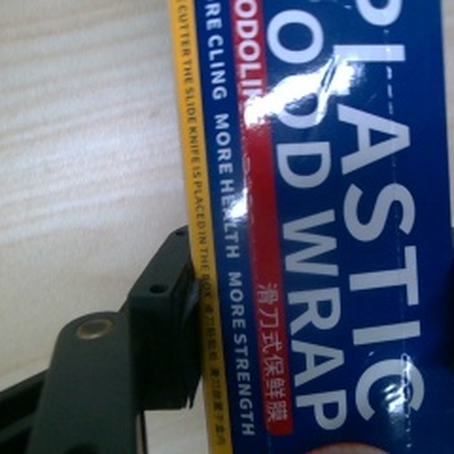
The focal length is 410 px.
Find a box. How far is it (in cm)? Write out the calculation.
Location: (311, 93)
Endpoints: (191, 232), (450, 220)
Size in the image = sqrt((450 - 191)^2 + (232 - 220)^2) = 259 px
Real size ≈ 5.2 cm
Distance from the camera = focal length * real size / size in the image = 410 * 5.2 / 259 = 8.2 cm
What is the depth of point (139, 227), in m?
0.123
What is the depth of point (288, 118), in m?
0.078
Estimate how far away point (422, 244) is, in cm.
8.3
